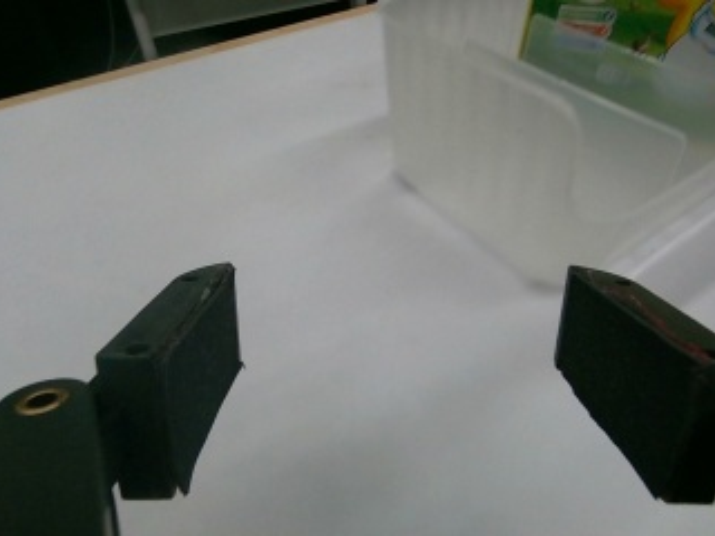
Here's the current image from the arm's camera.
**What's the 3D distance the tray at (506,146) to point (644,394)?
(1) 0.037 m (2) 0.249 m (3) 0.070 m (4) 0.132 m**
(4) 0.132 m

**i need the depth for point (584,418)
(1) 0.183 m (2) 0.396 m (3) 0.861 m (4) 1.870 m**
(1) 0.183 m

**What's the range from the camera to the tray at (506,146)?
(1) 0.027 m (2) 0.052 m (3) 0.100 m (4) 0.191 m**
(4) 0.191 m

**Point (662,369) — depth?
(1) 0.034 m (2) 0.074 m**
(2) 0.074 m

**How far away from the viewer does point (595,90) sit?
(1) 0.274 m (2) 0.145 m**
(1) 0.274 m

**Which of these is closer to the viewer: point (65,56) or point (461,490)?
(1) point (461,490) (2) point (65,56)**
(1) point (461,490)

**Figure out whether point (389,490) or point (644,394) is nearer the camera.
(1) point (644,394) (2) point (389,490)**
(1) point (644,394)

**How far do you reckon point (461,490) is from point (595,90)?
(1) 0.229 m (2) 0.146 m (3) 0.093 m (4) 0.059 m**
(1) 0.229 m

